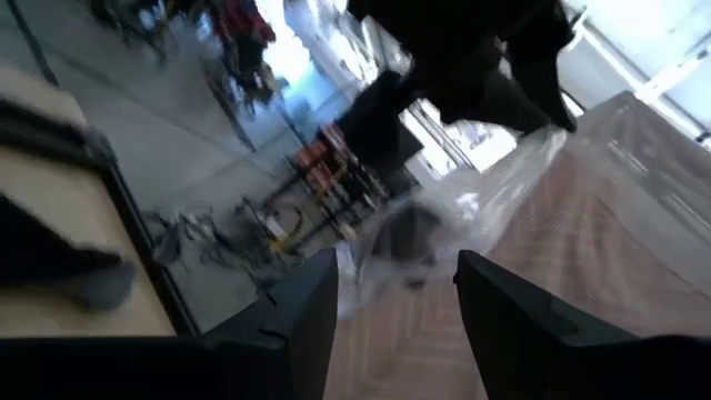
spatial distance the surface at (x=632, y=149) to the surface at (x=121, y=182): 1.2 metres
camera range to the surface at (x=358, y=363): 1.0 metres
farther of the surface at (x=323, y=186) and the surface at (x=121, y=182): the surface at (x=323, y=186)
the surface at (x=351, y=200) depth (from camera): 3.0 metres
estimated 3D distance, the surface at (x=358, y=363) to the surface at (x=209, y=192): 2.1 metres
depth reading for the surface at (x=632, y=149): 1.0 metres
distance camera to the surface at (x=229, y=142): 4.0 metres
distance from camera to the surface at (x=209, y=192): 2.7 metres
